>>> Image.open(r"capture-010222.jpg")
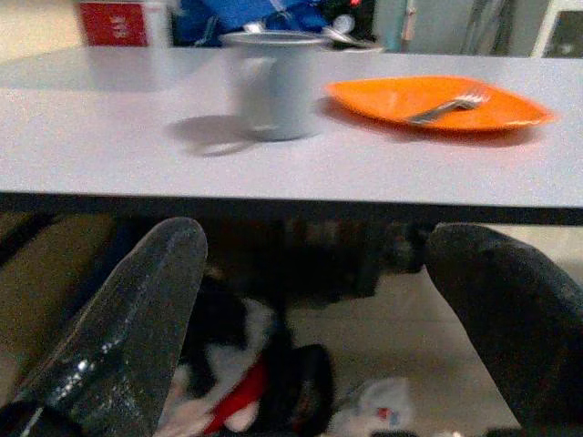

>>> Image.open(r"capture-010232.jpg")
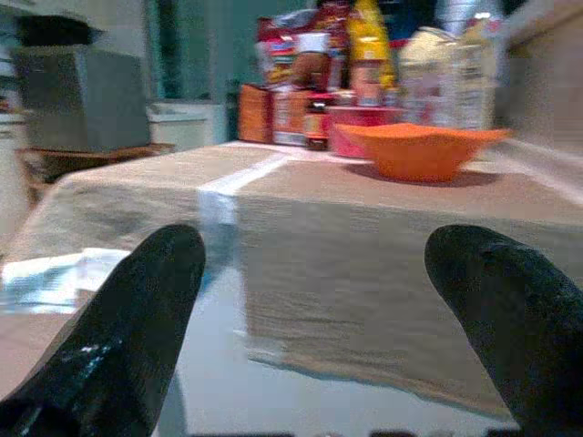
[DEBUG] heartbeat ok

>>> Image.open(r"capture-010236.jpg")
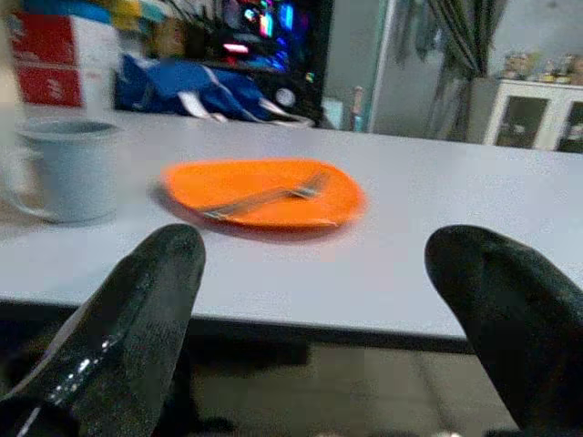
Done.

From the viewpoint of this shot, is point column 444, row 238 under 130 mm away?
yes

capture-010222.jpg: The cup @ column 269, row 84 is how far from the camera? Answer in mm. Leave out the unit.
290

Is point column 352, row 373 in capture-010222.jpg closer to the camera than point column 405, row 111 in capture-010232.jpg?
no

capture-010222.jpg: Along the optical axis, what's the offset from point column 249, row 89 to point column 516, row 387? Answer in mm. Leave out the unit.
-220

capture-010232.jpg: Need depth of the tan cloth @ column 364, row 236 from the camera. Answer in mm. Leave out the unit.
313

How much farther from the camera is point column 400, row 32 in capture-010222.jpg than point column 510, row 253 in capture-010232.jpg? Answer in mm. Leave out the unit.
1143

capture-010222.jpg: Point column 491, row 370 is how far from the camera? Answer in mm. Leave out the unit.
79

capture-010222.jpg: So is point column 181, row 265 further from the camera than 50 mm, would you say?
yes

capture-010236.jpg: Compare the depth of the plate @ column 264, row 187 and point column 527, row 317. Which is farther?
plate @ column 264, row 187

